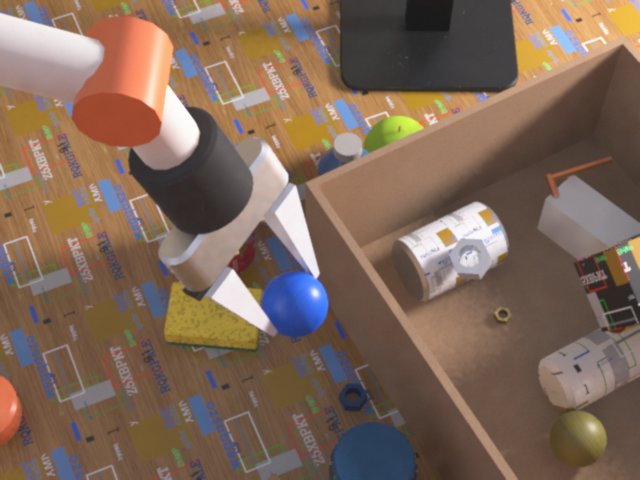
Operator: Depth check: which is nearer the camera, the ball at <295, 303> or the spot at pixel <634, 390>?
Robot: The ball at <295, 303>
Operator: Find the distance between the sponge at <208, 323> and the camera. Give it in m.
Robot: 1.36 m
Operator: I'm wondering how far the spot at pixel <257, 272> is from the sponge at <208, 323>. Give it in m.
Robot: 0.10 m
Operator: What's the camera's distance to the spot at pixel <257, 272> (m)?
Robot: 1.43 m
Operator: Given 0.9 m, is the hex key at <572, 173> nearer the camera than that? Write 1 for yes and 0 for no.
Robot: 0
